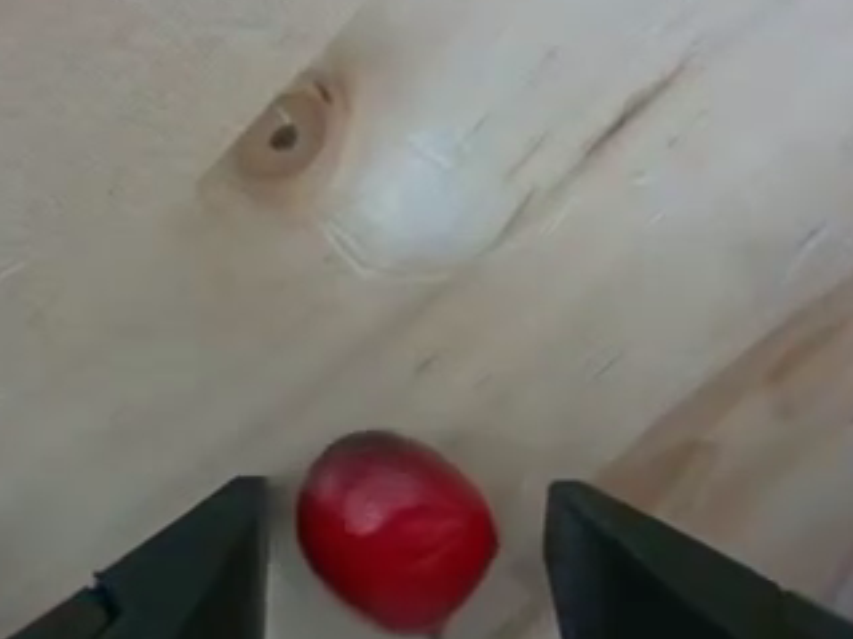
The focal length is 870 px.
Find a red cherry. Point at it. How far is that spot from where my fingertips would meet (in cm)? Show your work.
Where the fingertips would meet: at (411, 519), depth ≈ 11.0 cm
Red cherry: at (399, 530), depth ≈ 9.7 cm
Forward = object depth − fingertip depth = 9.7 − 11.0 = -1.3 cm
Right of the fingertips ≈ -0.2 cm
Down from the fingertips ≈ -0.1 cm
Straight-line distance = √(forward² + right² + down²) = √((-1.3)² + (-0.2)² + (-0.1)²) = 1.3 cm
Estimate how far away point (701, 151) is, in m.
0.113
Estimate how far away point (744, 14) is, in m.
0.109
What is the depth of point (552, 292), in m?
0.114
